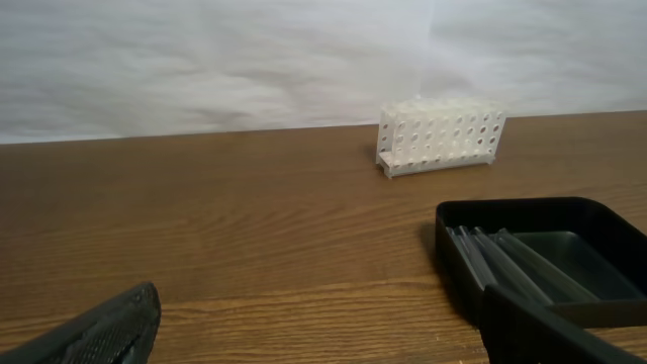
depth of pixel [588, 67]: 63.8 centimetres
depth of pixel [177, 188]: 45.9 centimetres
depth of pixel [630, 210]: 40.7 centimetres
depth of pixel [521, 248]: 34.9 centimetres
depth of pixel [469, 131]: 46.6 centimetres
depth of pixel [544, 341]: 6.8 centimetres
